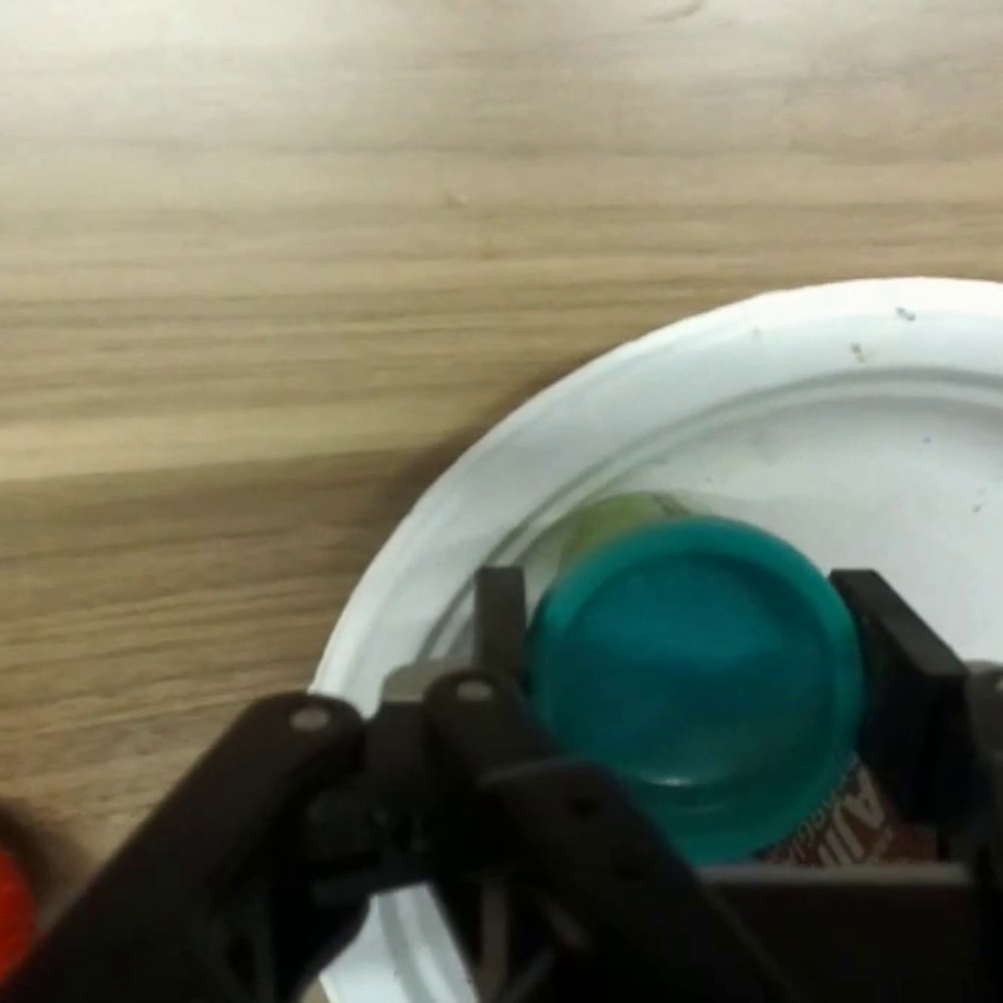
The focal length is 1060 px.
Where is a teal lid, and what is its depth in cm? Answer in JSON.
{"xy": [691, 635], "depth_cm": 16.1}
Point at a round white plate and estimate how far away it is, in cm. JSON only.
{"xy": [968, 434], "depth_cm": 20.6}
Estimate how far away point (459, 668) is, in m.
0.129
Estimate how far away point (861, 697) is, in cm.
15.4
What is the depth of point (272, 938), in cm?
10.3
